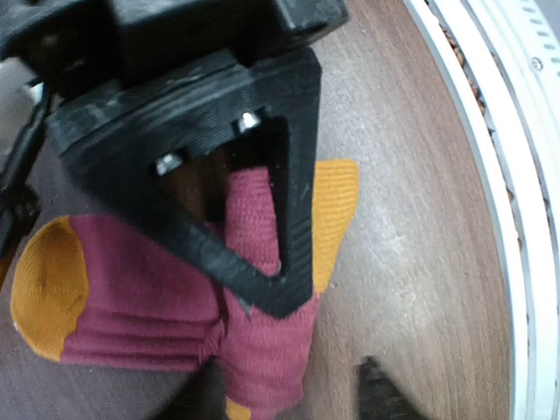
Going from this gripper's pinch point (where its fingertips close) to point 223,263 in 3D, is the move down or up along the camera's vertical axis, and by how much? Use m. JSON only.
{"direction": "up", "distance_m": 0.041}

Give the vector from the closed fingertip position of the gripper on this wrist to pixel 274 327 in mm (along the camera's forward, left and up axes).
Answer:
(4, 6, 16)

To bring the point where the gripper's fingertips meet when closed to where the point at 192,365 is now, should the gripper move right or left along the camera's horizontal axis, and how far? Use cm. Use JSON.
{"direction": "left", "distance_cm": 4.3}

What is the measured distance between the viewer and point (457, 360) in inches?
4.95

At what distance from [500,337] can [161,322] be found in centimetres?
17.6

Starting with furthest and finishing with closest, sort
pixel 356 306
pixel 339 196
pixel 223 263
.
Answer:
1. pixel 356 306
2. pixel 339 196
3. pixel 223 263

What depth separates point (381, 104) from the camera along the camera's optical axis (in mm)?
130

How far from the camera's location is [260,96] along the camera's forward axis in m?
0.06

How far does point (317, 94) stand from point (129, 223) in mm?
56

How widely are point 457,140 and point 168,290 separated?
155mm

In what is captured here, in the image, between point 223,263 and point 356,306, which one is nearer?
point 223,263

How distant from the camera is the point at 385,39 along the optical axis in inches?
5.18

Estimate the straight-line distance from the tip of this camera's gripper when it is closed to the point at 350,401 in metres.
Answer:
0.03

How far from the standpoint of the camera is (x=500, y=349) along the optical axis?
126 mm

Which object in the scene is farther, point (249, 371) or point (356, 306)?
point (356, 306)

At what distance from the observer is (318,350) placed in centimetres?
12.5

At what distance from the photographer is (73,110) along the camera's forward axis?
44 millimetres

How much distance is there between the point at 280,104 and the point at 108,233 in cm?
9.9

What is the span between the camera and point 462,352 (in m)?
0.13

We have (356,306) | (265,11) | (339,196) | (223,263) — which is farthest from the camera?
(356,306)

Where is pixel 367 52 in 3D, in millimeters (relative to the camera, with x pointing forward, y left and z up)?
(131, -41, 86)

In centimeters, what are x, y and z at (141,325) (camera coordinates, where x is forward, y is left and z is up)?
(11.5, 6.6, -4.8)

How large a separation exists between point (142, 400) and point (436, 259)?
0.17 meters

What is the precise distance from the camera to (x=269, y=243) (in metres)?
0.09

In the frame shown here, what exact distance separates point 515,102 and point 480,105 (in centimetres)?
3.0

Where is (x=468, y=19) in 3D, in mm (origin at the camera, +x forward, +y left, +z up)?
(132, -114, 125)

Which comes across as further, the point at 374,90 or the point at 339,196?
the point at 374,90
